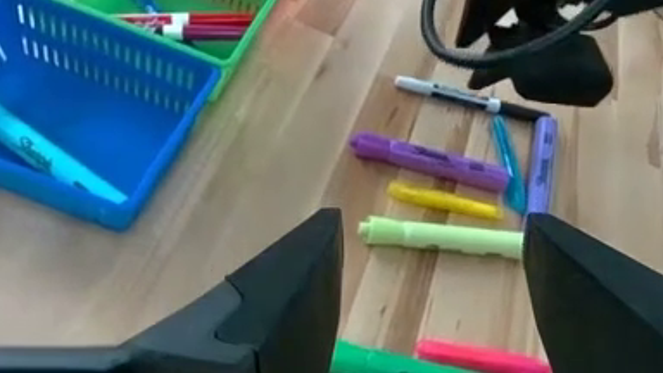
Within the frame, could more equal-width items be lined up side by side to the left of the blue basket at <97, 83> than to its right?
Answer: no
With x increasing rightward, is the step dx from the blue basket at <97, 83> to the image centre positive?
Answer: yes
